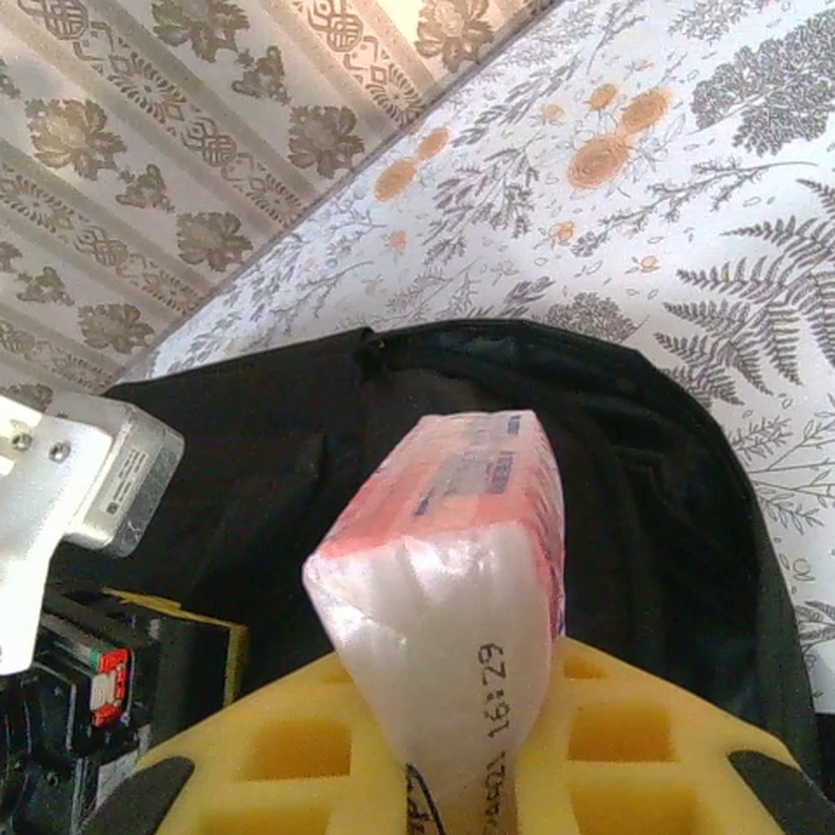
What's the offset between my fingertips and the pink-and-white packet located at [446, 557], per axis of my own frame?
Answer:
left: 2mm, up: 31mm, back: 15mm
